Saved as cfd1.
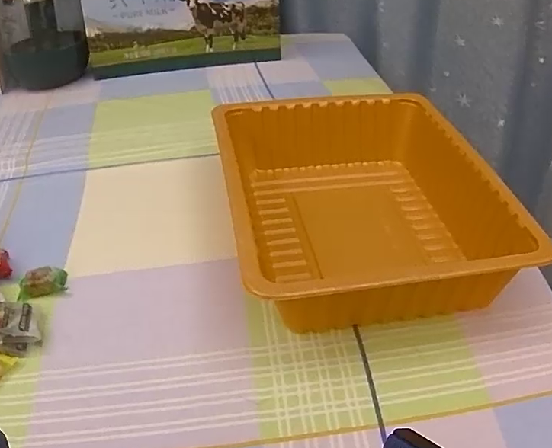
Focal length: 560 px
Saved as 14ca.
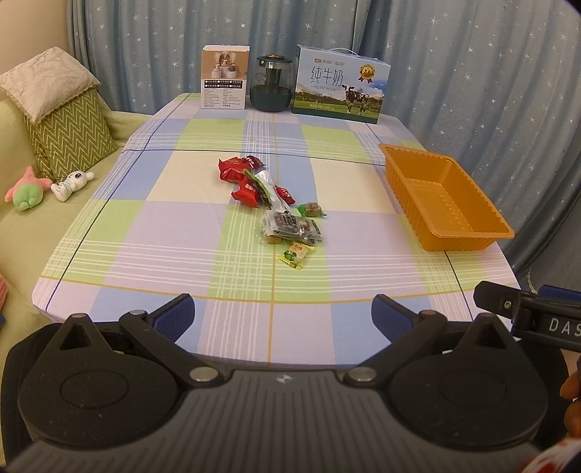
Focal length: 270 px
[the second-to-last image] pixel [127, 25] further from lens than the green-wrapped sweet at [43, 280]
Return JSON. {"estimate": true}
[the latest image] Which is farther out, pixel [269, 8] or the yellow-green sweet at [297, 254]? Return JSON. {"estimate": "pixel [269, 8]"}
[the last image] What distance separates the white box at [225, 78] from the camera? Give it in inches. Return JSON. {"estimate_in": 24.0}
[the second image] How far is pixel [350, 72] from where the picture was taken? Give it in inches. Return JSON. {"estimate_in": 24.4}
